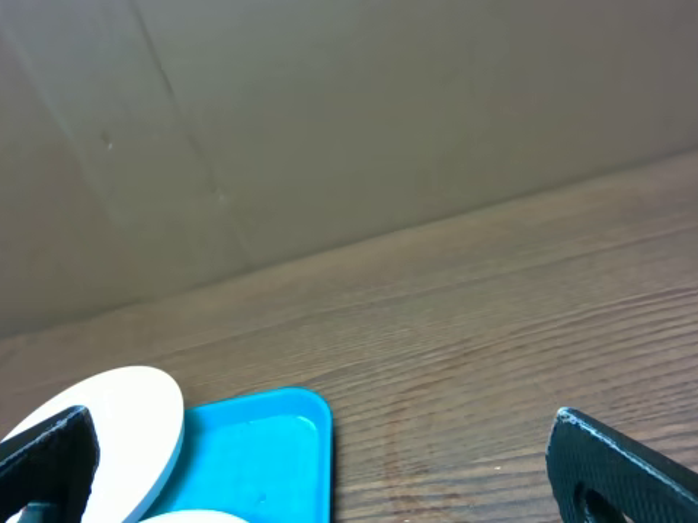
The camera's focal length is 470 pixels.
Could you work out the distance between the spot at pixel (7, 436) and the spot at pixel (467, 86), in mm? Reply in plain English.
Answer: approx 602 mm
Is the spot at pixel (467, 86) less than 250 mm out from the lens? True or false?
Answer: false
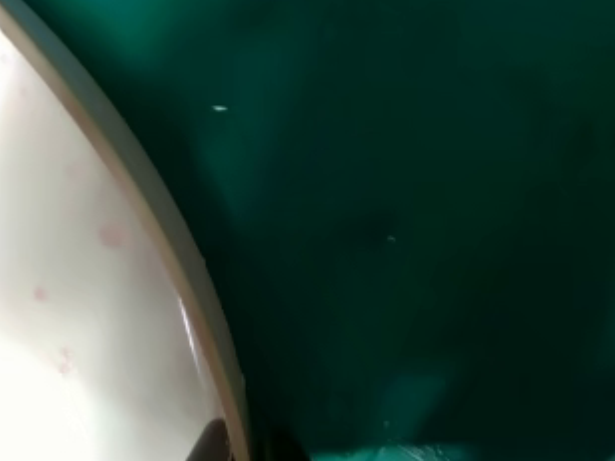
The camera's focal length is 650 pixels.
Could you work out the distance between the spot at pixel (218, 156) and the spot at pixel (338, 176), in mm? Reply in plain English.
Answer: approx 16 mm
Is the spot at pixel (338, 176) less than 50 mm out from the lens? True or false?
Answer: false
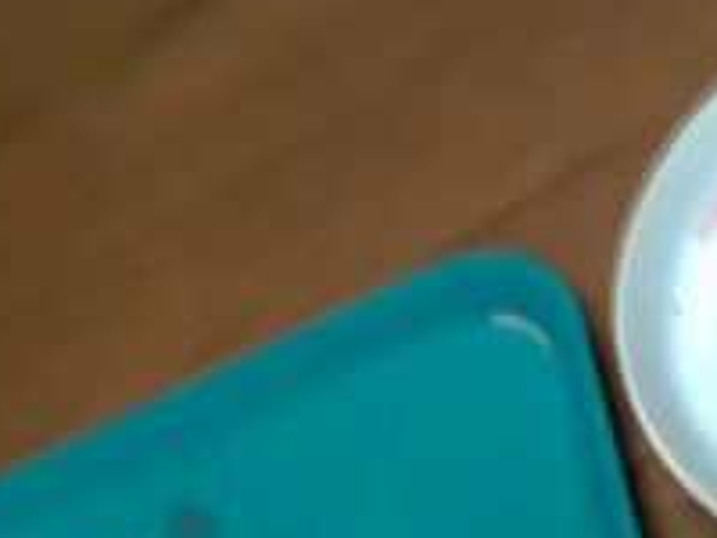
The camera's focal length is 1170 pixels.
Could you work out the distance between the spot at pixel (198, 26) and the spot at pixel (686, 371), in mm? Reply in plain English.
Answer: approx 394 mm
Is the spot at pixel (37, 245) less than 1100 mm out from the lens? True or false?
Answer: true
